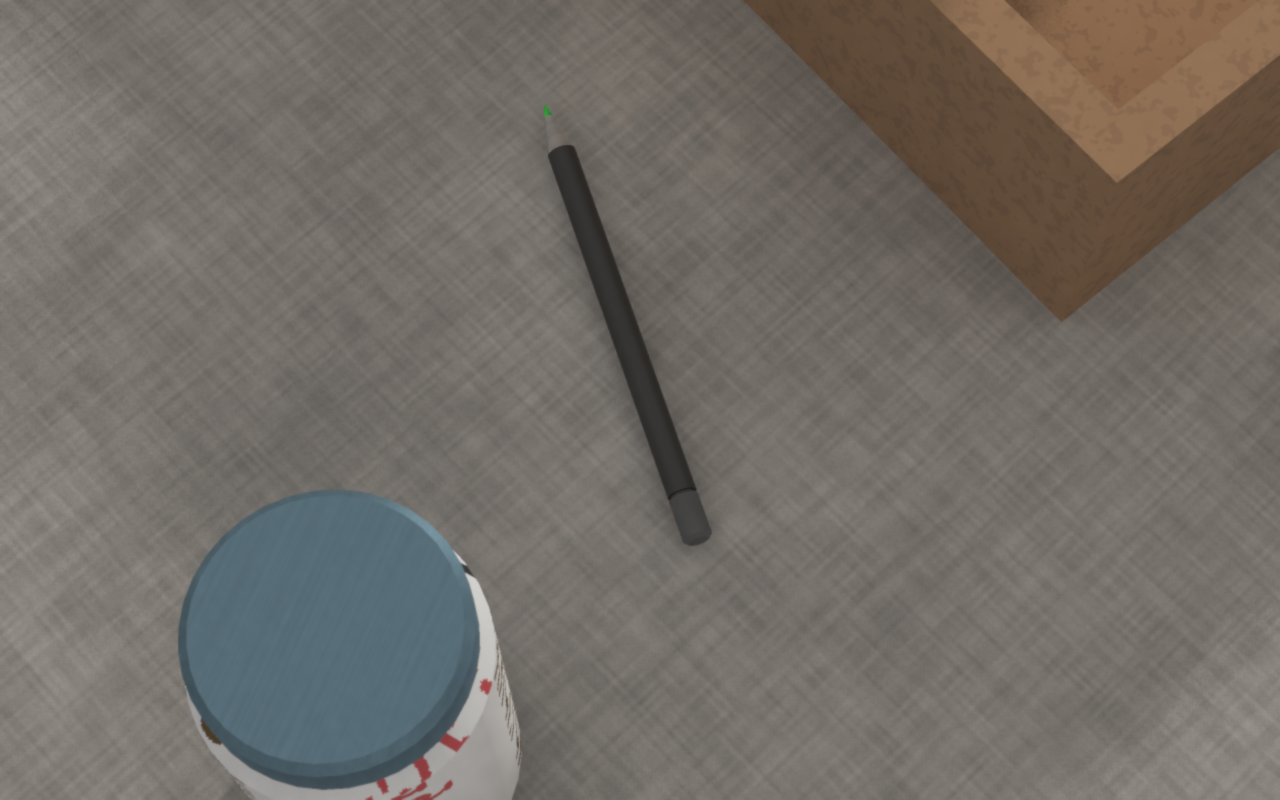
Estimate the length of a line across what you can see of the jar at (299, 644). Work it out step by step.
Actual span: about 6.2 cm
Edges: (178, 644), (498, 644)
Apparent span = 498 - 178 = 320 px
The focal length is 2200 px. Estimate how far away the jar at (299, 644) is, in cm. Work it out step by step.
Distance = focal length * actual span / apparent span = 2200 * 6.2 / 320 = 42.6 cm
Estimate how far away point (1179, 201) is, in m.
0.55
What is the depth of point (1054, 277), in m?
0.55
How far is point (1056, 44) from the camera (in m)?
0.59
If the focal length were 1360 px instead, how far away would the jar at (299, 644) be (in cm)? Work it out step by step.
Distance = focal length * actual span / apparent span = 1360 * 6.2 / 320 = 26.4 cm
